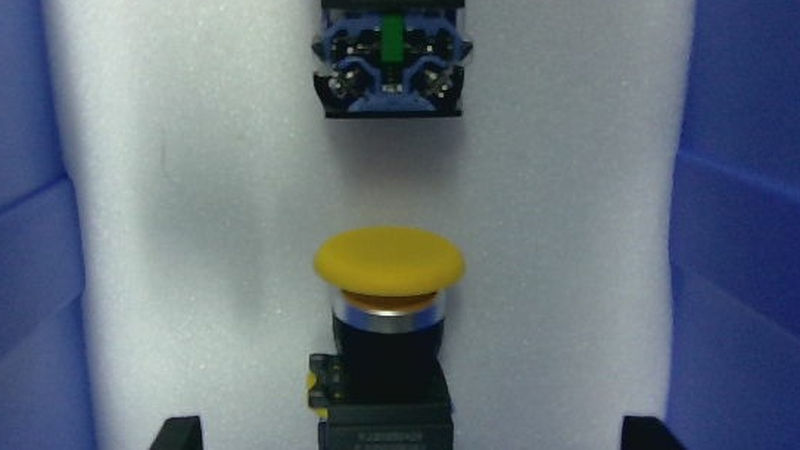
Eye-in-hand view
The distance from the fingertips to the yellow button located at (x=382, y=261) is 4.1cm.
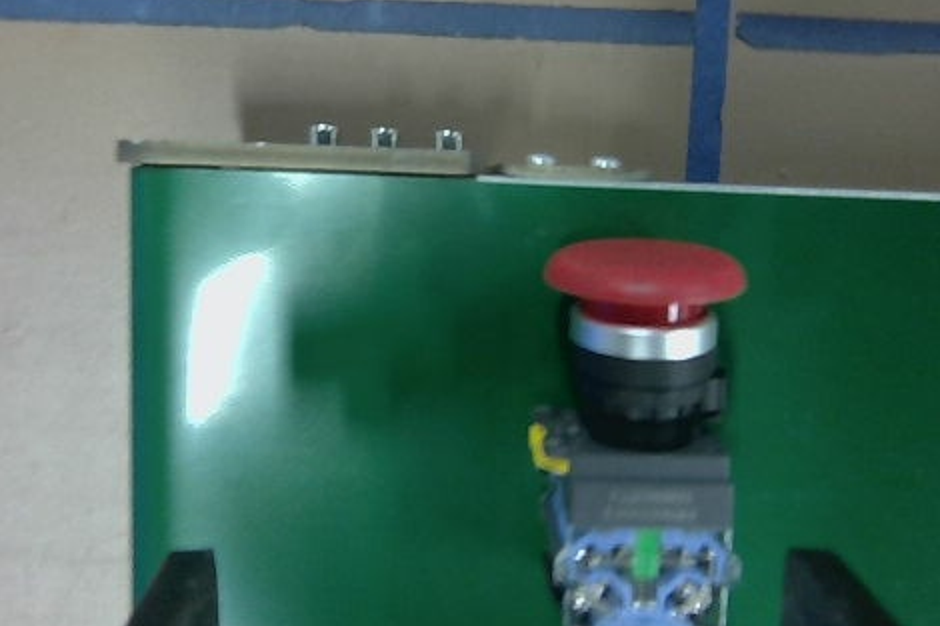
The distance from the fingertips to the red button located at (x=625, y=281) is 7.0cm.
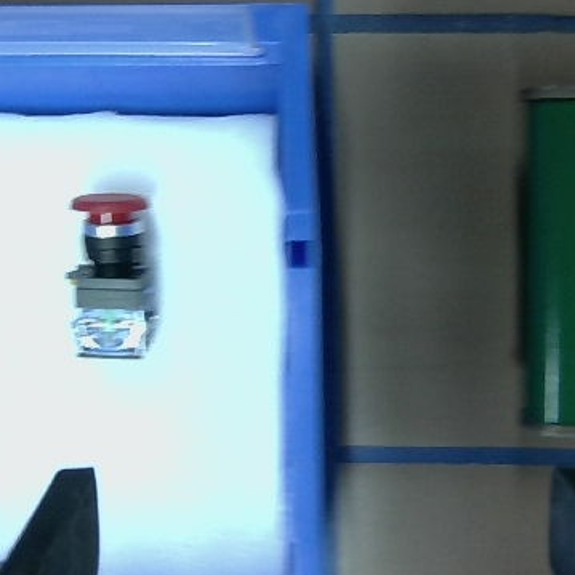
The distance from the fingertips to the red button located at (x=106, y=209) is 21.2cm.
